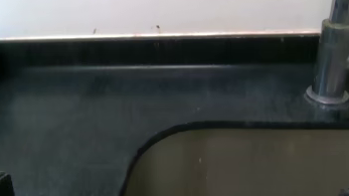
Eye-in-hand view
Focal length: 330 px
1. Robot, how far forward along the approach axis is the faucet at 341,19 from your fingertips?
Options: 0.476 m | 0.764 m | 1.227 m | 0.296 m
0.296 m
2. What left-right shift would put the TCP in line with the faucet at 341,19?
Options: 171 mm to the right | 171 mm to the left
171 mm to the right
